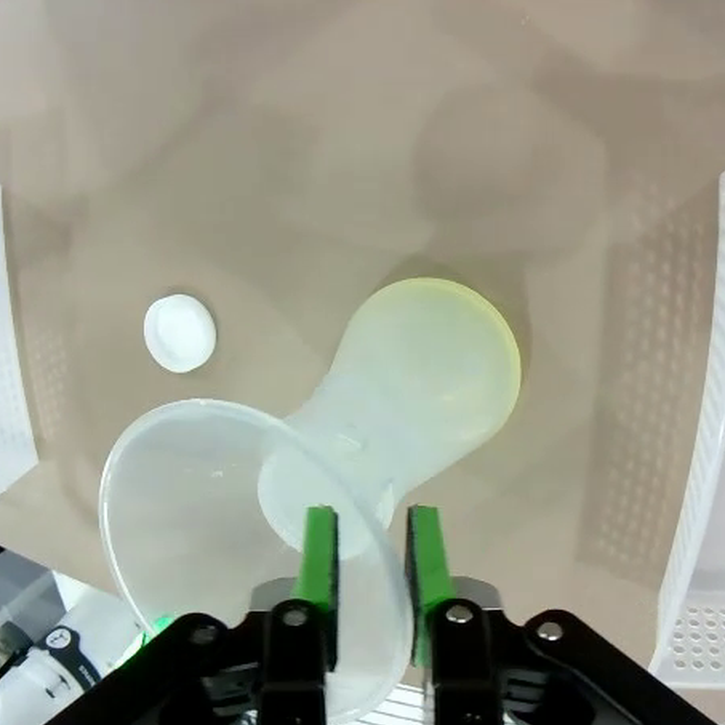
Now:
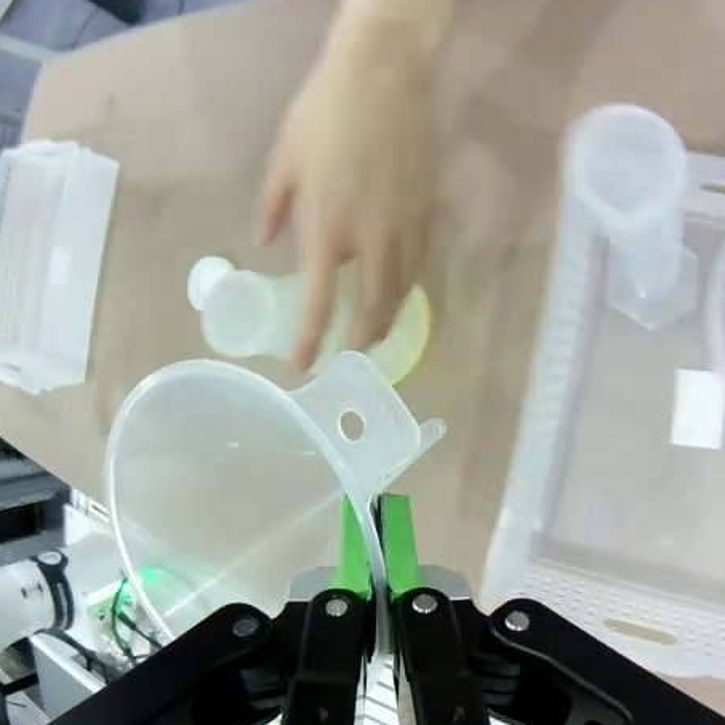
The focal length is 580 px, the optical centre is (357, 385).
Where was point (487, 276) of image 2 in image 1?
[586, 285]
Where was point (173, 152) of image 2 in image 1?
[71, 156]
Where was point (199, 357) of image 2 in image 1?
[184, 425]
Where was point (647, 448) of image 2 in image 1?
out of view
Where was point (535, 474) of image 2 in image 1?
[689, 537]
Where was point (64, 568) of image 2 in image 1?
[79, 646]
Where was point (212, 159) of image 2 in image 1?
[129, 157]
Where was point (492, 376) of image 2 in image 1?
[605, 412]
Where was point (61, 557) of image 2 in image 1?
[70, 634]
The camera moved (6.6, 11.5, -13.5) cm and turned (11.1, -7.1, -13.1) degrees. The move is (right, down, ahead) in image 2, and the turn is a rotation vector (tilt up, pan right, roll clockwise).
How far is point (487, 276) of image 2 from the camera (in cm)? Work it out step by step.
Match in image 1: (586, 285)
Lens distortion: too large to triangulate
Depth ≈ 41.2 cm
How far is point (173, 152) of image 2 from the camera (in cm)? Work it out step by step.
Match in image 1: (71, 156)
Lens distortion: too large to triangulate
Depth ≈ 56.7 cm
